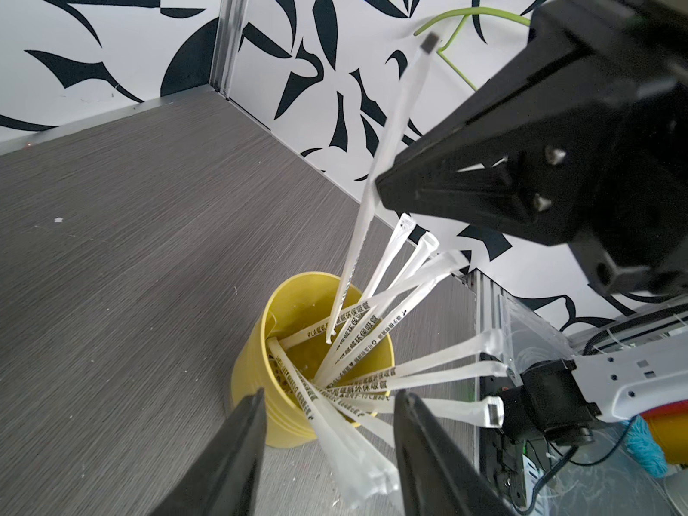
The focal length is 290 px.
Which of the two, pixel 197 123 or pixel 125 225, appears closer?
pixel 125 225

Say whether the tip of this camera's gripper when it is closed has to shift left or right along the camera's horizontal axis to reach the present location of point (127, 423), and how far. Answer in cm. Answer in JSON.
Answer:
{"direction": "left", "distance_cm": 19.0}

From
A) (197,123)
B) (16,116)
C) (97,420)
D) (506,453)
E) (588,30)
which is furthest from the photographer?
(197,123)

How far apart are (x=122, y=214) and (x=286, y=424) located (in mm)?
327

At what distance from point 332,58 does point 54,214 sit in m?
0.51

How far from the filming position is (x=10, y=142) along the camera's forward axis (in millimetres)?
325

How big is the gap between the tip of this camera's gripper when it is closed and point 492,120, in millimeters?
106

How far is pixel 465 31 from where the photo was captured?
467mm

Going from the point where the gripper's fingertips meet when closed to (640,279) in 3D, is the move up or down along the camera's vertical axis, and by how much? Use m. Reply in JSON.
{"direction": "up", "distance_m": 0.041}

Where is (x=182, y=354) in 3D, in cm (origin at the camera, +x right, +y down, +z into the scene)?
(-17.4, 9.8, 30.3)

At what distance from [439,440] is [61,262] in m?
0.39

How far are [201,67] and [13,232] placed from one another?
0.44 metres

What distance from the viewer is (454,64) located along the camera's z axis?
0.49 meters

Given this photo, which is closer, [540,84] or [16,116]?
[540,84]

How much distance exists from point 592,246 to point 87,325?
15.20 inches

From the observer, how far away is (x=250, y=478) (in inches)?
3.08

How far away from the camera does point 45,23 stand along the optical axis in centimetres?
30.2

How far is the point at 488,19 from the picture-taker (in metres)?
0.45

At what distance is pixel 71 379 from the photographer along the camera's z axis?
0.809 feet

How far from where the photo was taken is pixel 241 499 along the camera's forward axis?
0.07 m

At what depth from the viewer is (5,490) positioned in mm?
199

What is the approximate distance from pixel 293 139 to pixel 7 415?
0.61 m

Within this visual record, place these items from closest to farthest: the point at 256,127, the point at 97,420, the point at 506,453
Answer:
the point at 97,420 → the point at 506,453 → the point at 256,127

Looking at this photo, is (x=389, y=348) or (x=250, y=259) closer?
(x=389, y=348)

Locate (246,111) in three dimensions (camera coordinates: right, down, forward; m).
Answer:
(-0.237, -0.333, 0.674)

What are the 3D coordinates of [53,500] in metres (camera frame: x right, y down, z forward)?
(-0.219, 0.171, 0.208)

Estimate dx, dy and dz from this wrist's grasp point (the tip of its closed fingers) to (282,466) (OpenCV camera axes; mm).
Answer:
(-58, 153, 202)
